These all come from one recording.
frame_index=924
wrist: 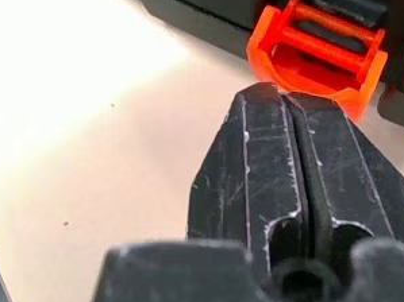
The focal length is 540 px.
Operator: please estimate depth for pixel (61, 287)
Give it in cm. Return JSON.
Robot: {"value_cm": 14.4}
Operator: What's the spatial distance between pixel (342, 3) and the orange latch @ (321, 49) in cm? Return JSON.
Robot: {"value_cm": 1.1}
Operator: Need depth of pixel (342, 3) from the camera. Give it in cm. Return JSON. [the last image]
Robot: {"value_cm": 10.7}
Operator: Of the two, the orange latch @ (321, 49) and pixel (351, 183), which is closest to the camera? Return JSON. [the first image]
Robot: {"value": "pixel (351, 183)"}
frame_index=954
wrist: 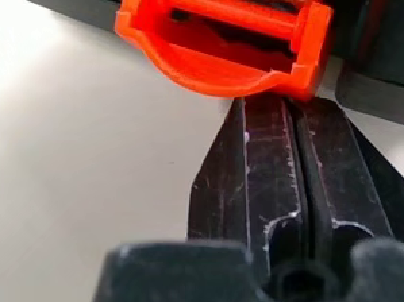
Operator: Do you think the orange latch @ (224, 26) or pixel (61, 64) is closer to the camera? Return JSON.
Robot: {"value": "orange latch @ (224, 26)"}
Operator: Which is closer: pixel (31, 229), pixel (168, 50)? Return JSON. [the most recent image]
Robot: {"value": "pixel (168, 50)"}
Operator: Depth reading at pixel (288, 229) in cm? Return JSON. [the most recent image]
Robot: {"value_cm": 6.3}
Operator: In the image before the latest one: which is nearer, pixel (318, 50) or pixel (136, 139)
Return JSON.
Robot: {"value": "pixel (318, 50)"}
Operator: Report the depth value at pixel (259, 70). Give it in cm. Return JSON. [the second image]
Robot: {"value_cm": 7.1}
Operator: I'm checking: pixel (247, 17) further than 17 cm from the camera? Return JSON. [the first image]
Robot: {"value": false}
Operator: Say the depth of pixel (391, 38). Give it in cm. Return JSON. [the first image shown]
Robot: {"value_cm": 11.1}
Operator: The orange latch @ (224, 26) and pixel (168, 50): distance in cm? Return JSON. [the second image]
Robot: {"value_cm": 0.9}
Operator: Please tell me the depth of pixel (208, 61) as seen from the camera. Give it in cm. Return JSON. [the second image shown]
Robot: {"value_cm": 7.2}
